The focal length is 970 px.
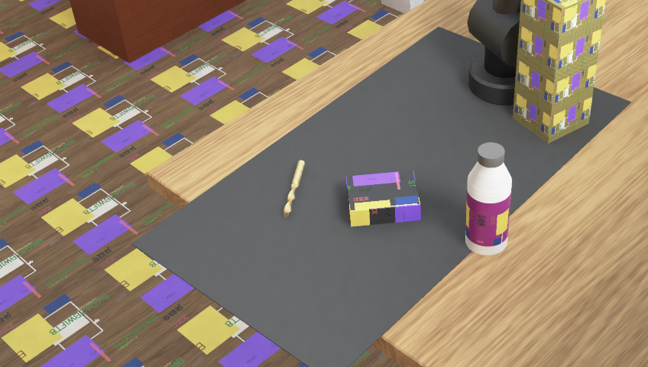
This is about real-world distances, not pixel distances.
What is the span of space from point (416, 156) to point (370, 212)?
0.149 metres

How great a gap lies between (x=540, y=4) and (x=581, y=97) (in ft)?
0.522

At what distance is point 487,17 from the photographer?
4.394ft

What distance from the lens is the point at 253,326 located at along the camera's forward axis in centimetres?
110.5

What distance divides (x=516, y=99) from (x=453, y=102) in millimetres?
103

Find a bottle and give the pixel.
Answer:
[488,202]

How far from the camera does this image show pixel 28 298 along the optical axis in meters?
2.422

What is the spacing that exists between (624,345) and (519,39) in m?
0.437

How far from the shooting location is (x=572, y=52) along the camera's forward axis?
4.057 feet

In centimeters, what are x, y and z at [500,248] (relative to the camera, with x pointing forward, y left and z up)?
(116.3, -21.2, -7.9)

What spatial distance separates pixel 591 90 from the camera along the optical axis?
1303mm

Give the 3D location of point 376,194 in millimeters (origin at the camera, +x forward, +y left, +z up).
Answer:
(1221, -66, -14)

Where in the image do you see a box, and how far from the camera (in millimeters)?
(383,198), 1214 millimeters

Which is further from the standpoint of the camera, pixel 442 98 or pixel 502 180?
pixel 442 98

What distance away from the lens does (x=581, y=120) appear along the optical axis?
1329 mm

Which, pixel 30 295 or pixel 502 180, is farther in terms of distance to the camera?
pixel 30 295

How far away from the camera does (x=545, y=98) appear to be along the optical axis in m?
1.280

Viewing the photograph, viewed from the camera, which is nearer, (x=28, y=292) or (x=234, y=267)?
(x=234, y=267)

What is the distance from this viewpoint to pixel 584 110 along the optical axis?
132.0 cm
